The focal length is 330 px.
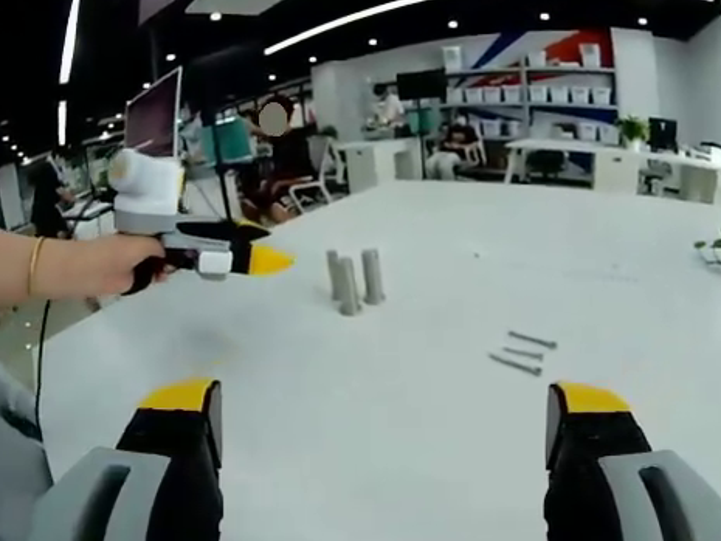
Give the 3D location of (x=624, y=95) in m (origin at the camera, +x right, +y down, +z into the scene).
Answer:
(4.051, -2.566, 3.242)

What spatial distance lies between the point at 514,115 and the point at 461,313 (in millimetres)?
5383

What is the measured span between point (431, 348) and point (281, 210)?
218.3 centimetres

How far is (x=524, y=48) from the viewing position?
159.62 inches

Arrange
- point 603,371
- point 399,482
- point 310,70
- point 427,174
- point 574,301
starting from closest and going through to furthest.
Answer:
point 399,482, point 603,371, point 574,301, point 427,174, point 310,70

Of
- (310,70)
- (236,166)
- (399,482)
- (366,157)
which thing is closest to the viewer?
(399,482)

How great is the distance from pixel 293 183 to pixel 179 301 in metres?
2.097

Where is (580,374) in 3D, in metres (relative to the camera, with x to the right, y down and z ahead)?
(0.190, 0.096, 0.230)

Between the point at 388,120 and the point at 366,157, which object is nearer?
the point at 366,157

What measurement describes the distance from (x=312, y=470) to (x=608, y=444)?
0.181 m

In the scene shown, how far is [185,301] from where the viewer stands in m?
0.442

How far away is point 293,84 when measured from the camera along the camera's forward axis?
5.616 metres

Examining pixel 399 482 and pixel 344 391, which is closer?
pixel 399 482

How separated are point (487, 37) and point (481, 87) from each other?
1005 millimetres

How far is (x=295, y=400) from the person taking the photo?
0.260m

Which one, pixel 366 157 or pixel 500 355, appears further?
pixel 366 157

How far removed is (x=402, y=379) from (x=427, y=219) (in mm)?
470

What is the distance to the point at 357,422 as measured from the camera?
234mm

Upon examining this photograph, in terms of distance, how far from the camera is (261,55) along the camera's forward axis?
157.0cm

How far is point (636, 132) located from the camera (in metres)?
2.071

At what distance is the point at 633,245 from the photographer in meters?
0.430

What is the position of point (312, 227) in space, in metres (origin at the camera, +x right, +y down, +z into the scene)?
(-0.108, -0.096, 0.726)

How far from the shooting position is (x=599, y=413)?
0.325 feet
